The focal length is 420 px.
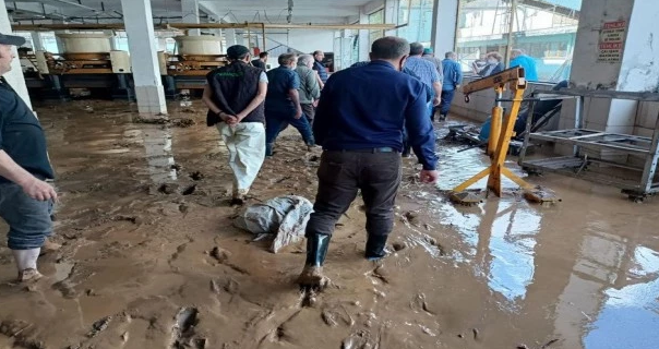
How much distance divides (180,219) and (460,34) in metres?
9.75

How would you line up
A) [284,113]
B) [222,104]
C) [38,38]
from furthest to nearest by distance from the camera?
[38,38] > [284,113] > [222,104]

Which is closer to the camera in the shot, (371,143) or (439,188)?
(371,143)

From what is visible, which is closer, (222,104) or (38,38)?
(222,104)

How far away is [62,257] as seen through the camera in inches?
116

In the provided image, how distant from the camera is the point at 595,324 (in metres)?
2.31

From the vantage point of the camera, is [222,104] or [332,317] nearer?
[332,317]

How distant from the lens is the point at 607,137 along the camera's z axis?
490cm

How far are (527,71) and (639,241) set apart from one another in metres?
4.71

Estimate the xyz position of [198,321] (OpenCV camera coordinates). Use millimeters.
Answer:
(-713, 795, 2245)

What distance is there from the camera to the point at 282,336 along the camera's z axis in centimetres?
214

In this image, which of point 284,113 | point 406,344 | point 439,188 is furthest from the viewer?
point 284,113

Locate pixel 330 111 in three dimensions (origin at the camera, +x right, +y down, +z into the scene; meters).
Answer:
(0.00, -0.38, 2.53)

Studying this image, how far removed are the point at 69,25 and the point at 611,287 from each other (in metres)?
15.4

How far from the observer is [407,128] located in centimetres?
257

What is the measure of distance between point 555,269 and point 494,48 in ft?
29.8

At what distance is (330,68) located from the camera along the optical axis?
1901 cm

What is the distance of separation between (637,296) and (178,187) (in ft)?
13.7

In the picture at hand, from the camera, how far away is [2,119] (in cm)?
214

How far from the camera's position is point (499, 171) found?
431cm

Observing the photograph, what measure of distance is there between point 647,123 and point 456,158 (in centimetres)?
226

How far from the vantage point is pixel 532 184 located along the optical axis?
476cm

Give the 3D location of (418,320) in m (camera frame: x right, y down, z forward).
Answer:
(0.49, 0.80, 2.31)
